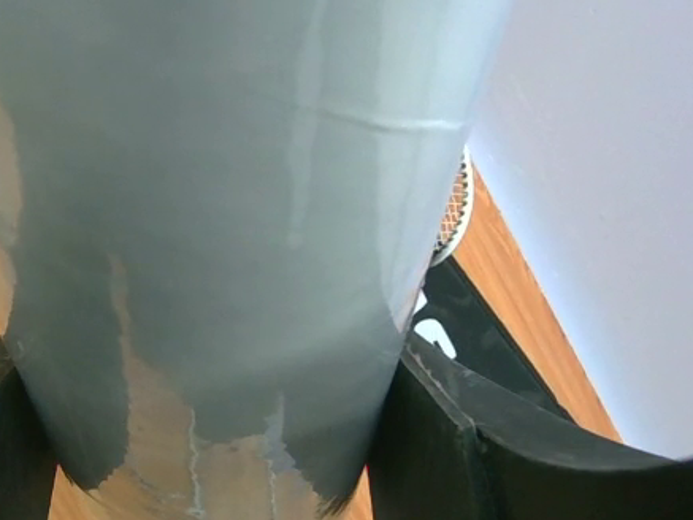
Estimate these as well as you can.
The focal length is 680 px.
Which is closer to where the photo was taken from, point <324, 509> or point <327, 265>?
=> point <327, 265>
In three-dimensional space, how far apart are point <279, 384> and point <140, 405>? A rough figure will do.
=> about 2 cm
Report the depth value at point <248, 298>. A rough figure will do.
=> about 7 cm
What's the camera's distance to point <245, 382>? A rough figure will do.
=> about 8 cm
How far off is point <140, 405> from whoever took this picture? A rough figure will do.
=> about 8 cm
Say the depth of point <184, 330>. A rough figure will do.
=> about 7 cm
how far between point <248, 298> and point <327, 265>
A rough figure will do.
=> about 1 cm
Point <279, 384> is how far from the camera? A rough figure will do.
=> about 8 cm
